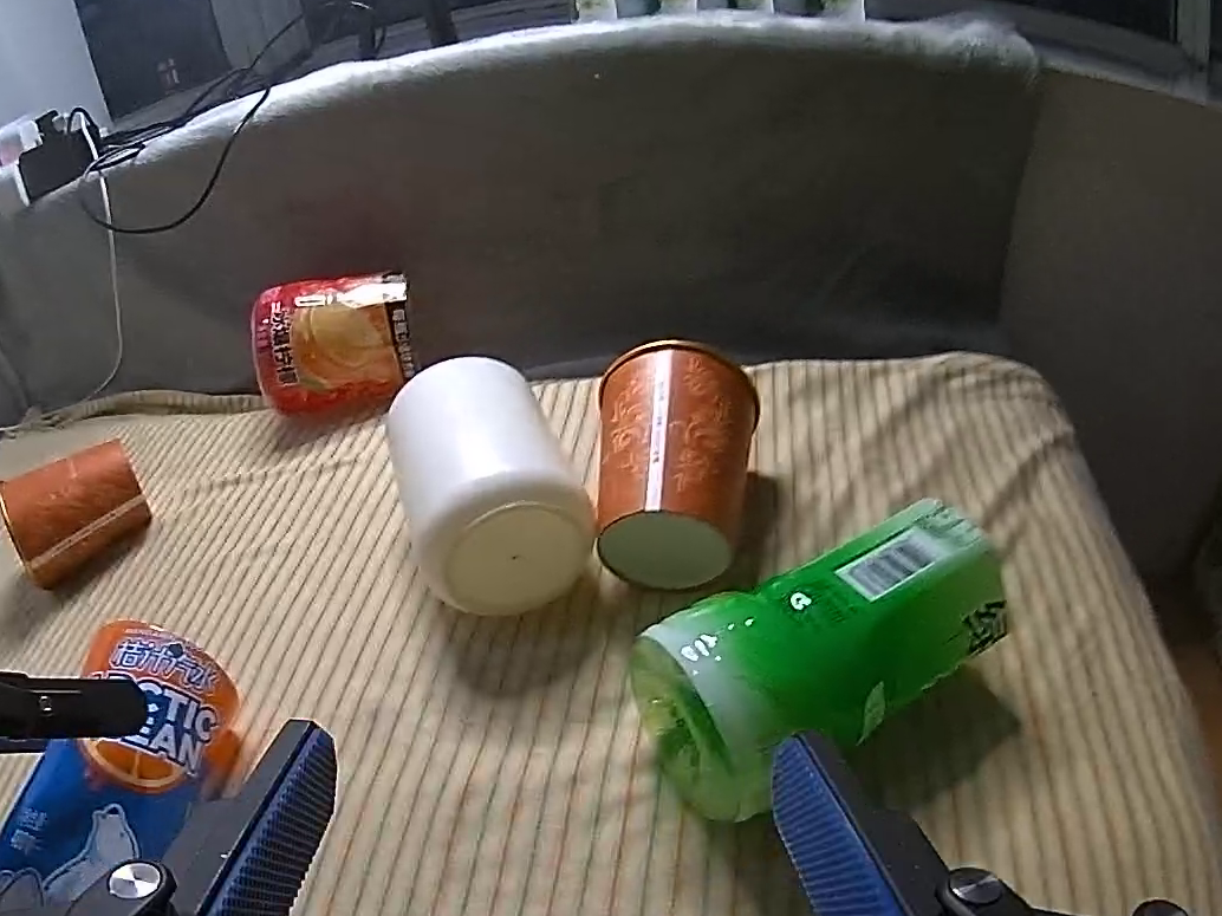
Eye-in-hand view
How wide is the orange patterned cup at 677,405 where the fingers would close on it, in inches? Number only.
2.3
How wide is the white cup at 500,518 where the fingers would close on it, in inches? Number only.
2.6
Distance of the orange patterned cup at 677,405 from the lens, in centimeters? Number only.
27.8
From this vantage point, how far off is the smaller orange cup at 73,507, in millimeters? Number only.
351
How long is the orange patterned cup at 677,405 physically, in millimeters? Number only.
103
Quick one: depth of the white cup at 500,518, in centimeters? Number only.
25.8
